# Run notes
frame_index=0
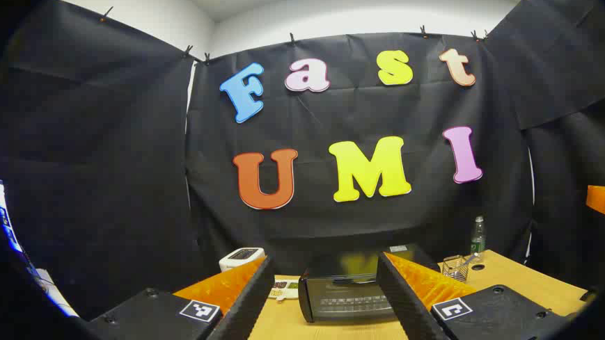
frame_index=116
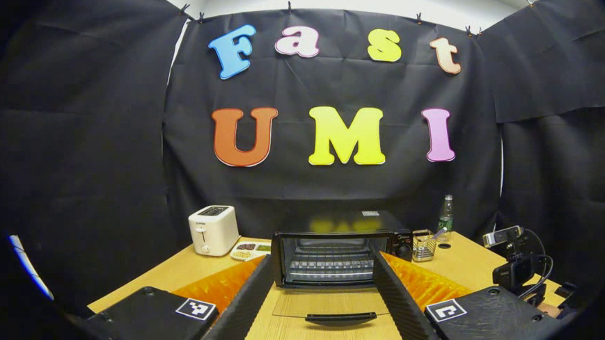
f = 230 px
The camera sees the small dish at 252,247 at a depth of 74.5cm.
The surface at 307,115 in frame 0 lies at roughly 103.6cm from the camera.
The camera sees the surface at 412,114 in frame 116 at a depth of 93.4cm.
